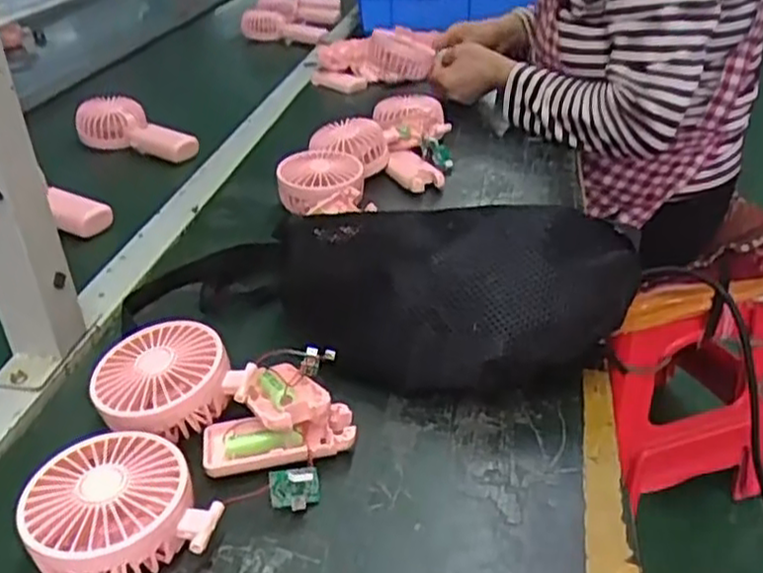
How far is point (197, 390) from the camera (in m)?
0.457
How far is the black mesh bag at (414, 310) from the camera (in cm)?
54.3
